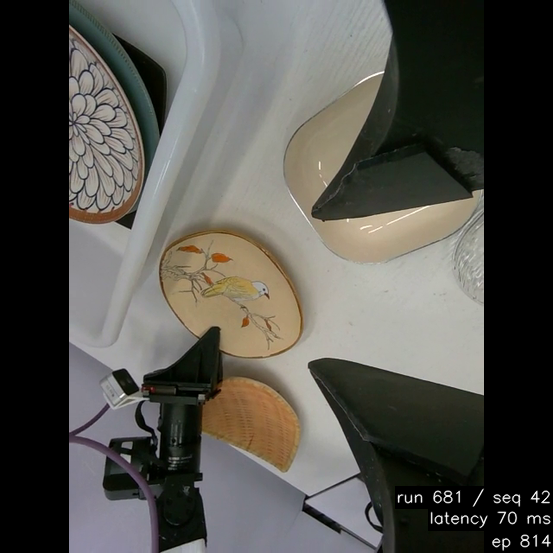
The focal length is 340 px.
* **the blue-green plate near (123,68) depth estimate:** 29 centimeters
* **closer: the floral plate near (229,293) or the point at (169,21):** the point at (169,21)
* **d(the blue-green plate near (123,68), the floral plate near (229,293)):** 27 centimeters
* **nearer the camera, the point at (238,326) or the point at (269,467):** the point at (238,326)
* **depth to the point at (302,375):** 50 centimeters
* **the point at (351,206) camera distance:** 13 centimeters
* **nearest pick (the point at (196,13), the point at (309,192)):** the point at (196,13)
